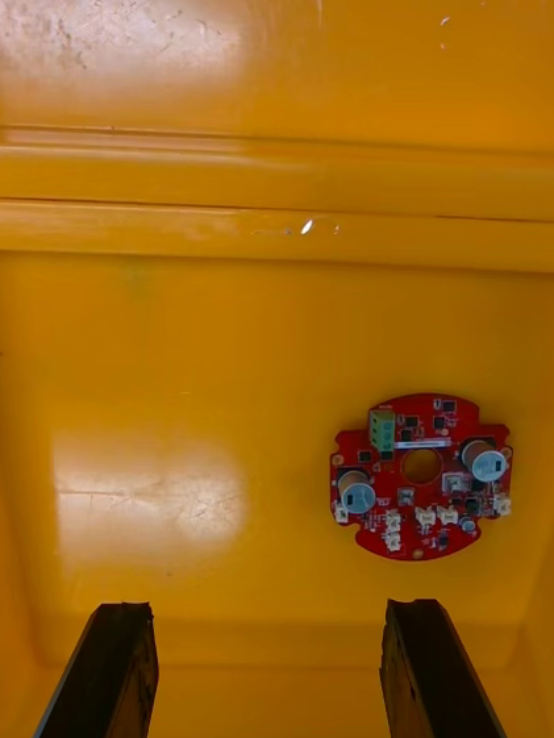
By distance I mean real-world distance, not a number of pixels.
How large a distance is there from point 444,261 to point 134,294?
132mm

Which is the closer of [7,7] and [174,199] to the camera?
[174,199]

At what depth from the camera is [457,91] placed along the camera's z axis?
200 millimetres

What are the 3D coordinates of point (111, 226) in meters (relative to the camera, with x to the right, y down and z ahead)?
(-0.051, -0.043, 0.157)

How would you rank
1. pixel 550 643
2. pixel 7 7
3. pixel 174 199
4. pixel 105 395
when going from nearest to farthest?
pixel 174 199
pixel 7 7
pixel 105 395
pixel 550 643

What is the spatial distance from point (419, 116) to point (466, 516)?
0.189m

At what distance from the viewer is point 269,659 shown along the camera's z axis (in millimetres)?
320

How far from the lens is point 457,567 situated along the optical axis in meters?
0.293

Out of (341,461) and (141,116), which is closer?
(141,116)

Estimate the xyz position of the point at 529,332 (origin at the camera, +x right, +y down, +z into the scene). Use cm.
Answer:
(11.7, -1.7, 23.9)

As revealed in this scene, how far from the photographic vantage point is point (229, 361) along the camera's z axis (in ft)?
0.790

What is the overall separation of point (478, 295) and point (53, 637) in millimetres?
311

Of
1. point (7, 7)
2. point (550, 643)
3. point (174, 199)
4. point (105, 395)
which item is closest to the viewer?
point (174, 199)

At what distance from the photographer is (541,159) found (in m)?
0.208

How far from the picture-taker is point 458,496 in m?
0.261

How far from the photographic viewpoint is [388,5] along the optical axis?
189mm

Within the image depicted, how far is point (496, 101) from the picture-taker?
0.201 metres

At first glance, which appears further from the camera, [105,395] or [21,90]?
[105,395]

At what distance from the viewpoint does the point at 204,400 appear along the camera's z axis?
248 mm

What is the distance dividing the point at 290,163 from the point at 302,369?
11.0 centimetres

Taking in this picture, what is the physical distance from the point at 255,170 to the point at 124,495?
0.614 feet

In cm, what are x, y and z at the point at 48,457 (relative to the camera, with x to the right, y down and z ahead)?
(-11.6, 4.5, 26.0)

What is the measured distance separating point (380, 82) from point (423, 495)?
188mm
